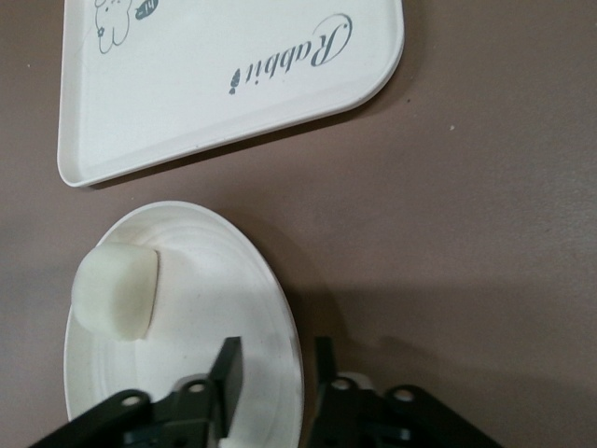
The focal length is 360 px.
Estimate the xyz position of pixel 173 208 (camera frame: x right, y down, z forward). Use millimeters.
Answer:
(-73, -10, 208)

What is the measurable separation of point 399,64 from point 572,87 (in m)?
0.076

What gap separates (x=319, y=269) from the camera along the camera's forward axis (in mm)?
194

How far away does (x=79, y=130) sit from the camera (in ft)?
1.070

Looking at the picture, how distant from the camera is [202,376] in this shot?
12.4 cm

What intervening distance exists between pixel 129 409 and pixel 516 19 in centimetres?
21.4

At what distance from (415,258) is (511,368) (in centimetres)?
5.9

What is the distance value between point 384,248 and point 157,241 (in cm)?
14.4

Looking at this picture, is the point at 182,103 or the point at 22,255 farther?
the point at 22,255

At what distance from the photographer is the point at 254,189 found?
0.727ft

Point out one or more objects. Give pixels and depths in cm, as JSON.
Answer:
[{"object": "bun", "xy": [113, 288], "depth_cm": 21.5}, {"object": "plate", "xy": [177, 316], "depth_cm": 22.3}]

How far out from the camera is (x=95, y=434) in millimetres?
94

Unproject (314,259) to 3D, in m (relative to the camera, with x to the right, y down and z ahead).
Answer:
(0.008, 0.019, 0.197)

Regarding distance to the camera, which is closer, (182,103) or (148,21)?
(182,103)

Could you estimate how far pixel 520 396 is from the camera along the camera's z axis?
144 millimetres

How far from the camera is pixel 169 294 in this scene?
9.01 inches

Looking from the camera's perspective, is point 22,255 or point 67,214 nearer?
point 67,214

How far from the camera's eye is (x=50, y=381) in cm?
30.8
